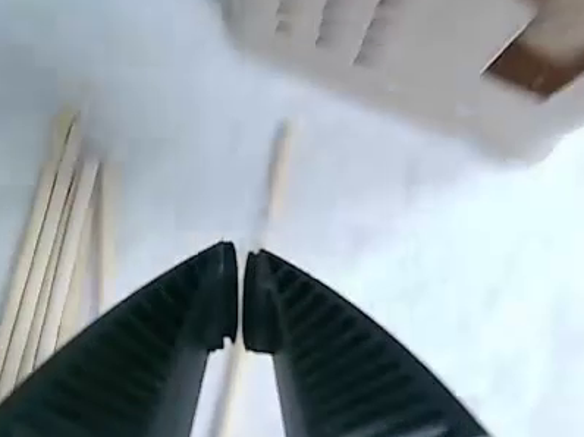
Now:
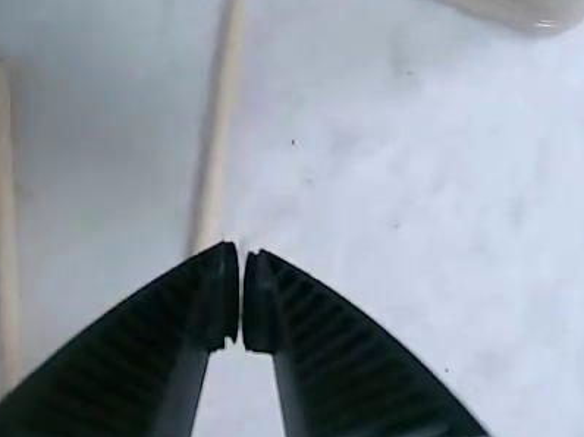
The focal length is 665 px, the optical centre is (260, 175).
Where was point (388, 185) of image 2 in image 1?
[394, 272]
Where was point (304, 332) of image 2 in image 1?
on the gripper
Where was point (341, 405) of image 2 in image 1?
on the gripper
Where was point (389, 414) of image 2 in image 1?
on the gripper
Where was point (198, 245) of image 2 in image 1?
hidden
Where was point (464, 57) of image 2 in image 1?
[455, 180]
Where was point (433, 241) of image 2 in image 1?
[427, 317]
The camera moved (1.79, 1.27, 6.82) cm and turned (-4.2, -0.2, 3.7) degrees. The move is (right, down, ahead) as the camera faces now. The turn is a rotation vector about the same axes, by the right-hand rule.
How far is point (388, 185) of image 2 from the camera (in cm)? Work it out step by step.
Match in image 1: (394, 272)
Lens distortion: small
Without the rotation = (394, 272) rotated by (4.2, 0.2, -3.7) degrees = (400, 214)
Disparity in y = 214 - 185 = 29 px
Pixels from centre = 214 - 175 = 39 px
Depth = (focal length × move down - pixels from centre × move ahead) / disparity = (665 × 1.27 - 39 × 6.82) / 29 = (844.55 - 265.98) / 29 = 578.57 / 29 = 20.0 cm
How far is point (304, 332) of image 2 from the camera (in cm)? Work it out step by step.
Match in image 1: it moves with the camera, so can't triangulate
Estimated depth ≈ 10.7 cm
